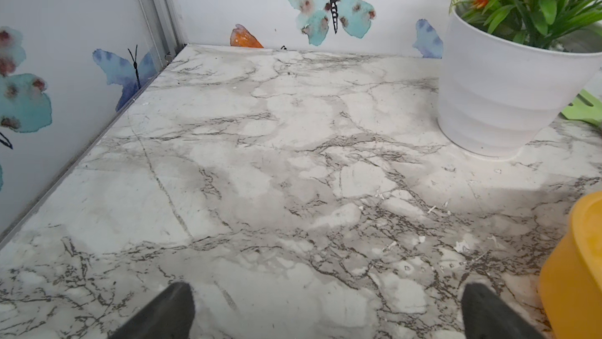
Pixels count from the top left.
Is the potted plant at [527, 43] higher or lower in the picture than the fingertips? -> In the picture, the potted plant at [527, 43] appears higher than the fingertips.
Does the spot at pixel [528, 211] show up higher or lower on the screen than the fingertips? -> In the shot, the spot at pixel [528, 211] appears higher than the fingertips.
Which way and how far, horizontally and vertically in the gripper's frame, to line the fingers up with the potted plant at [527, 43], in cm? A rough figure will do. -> You'd move 16 cm right and 5 cm up.
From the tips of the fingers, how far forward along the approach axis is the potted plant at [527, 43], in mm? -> 169 mm from the fingertips.
